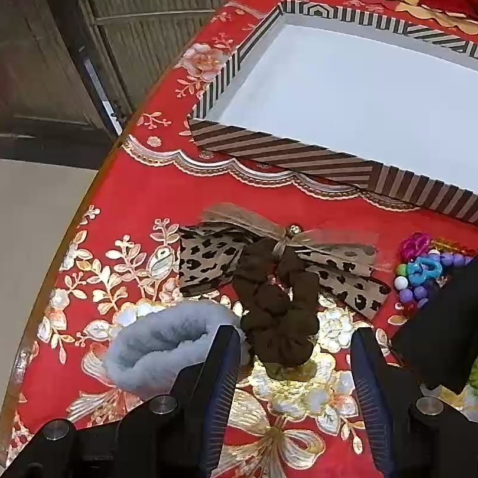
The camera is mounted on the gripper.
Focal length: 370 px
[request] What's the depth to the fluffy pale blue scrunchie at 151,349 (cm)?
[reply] Approximately 18.7 cm
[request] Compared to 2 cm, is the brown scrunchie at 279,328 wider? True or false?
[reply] True
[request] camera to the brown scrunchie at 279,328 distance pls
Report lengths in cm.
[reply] Approximately 19.8 cm
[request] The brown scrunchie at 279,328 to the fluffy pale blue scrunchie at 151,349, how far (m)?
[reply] Approximately 0.073 m
